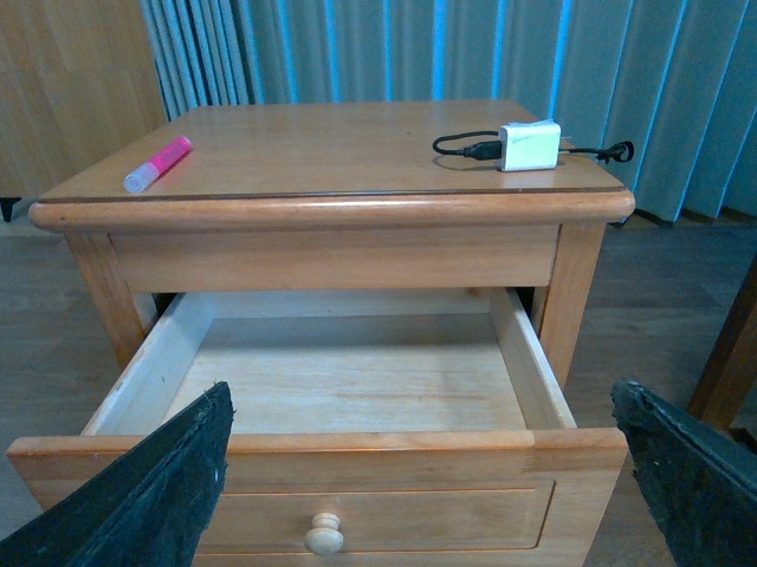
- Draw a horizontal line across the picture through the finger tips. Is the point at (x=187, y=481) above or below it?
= below
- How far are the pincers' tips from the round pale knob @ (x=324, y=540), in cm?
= 24
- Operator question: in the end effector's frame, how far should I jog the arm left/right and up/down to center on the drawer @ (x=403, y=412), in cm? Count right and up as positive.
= 1, -25
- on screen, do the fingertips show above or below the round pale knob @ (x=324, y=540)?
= above
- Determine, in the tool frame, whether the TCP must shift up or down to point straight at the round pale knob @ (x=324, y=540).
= down
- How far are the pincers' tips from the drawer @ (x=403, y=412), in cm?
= 35
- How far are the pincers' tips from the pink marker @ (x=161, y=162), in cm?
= 41
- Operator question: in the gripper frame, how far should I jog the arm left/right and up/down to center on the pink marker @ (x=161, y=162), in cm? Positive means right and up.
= -21, -4
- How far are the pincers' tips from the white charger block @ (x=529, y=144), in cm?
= 36
